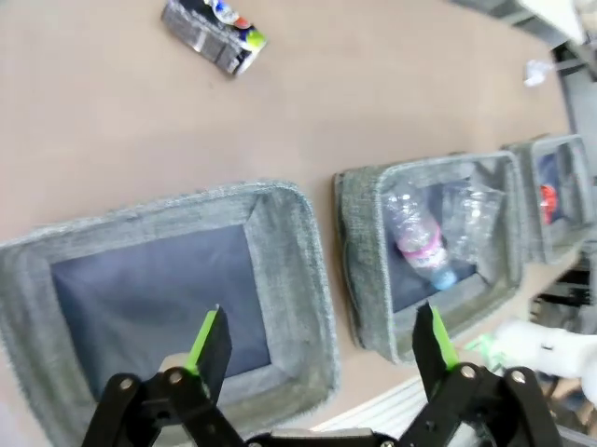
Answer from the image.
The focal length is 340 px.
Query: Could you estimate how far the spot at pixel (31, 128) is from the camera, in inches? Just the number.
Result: 9.9
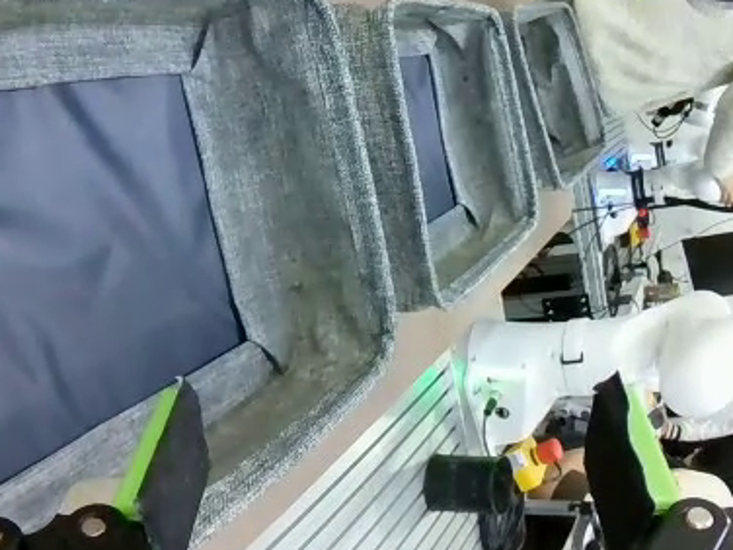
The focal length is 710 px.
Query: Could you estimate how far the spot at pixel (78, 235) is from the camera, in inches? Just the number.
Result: 12.4
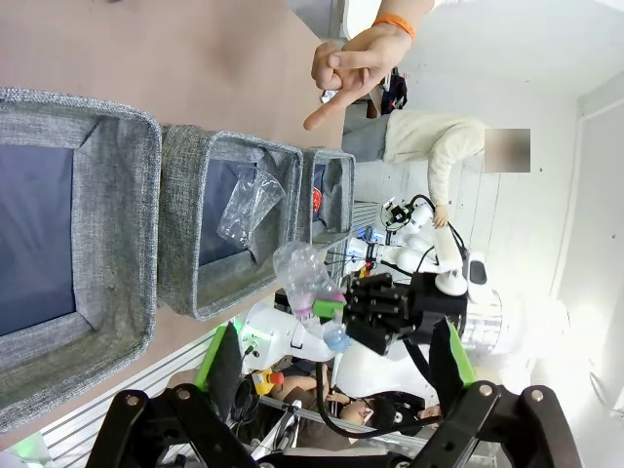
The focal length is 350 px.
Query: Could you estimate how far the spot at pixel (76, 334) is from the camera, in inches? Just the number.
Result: 11.4
